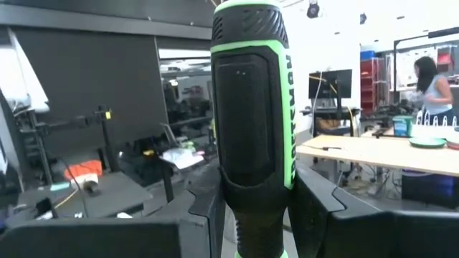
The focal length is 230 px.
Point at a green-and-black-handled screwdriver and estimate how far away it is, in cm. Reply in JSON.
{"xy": [252, 74], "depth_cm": 8.3}
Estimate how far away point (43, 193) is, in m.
1.100
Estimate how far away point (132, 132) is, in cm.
325.1
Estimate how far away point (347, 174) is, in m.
3.163
